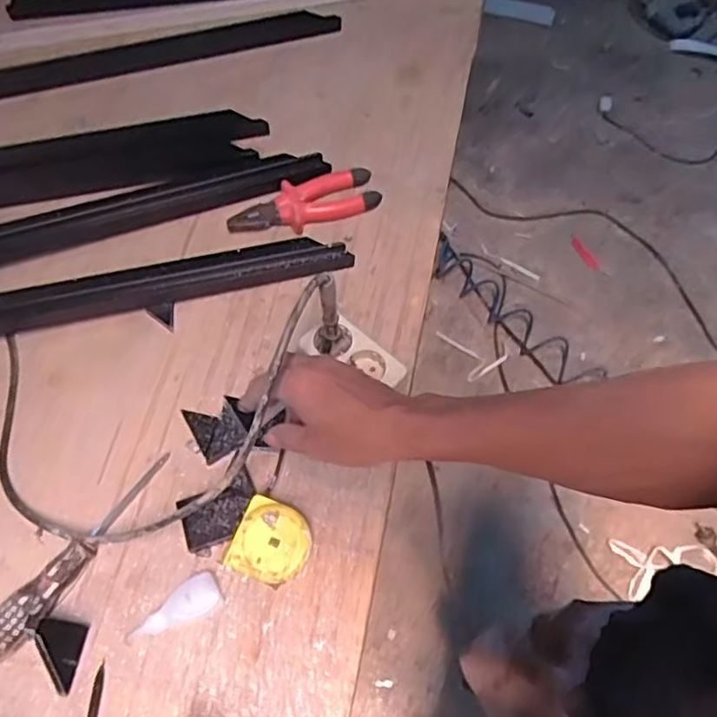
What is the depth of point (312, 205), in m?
0.739
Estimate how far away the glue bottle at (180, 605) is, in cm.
55.5
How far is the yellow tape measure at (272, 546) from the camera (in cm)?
56.7
